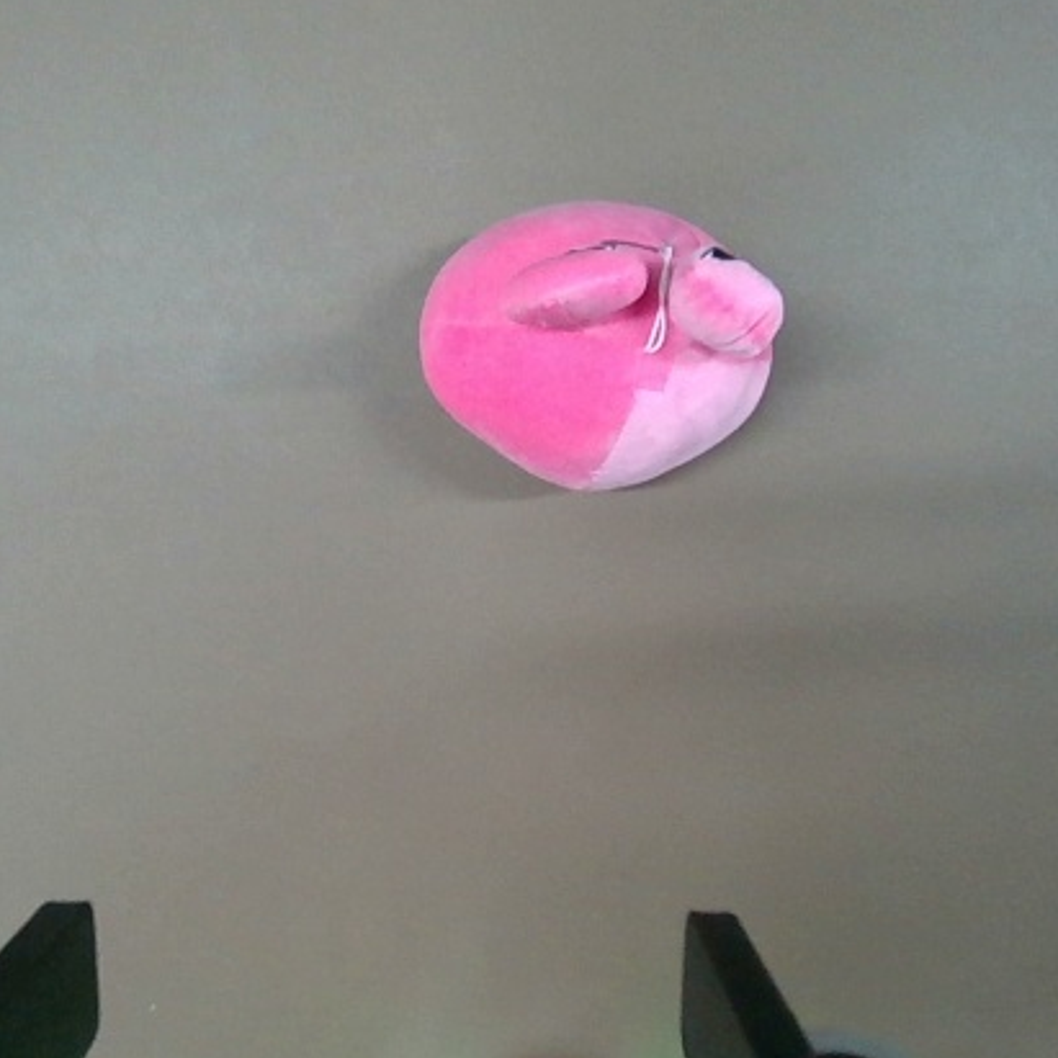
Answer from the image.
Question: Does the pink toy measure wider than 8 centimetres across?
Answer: Yes.

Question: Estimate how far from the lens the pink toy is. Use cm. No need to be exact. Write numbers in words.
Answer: Fifty-three centimetres.

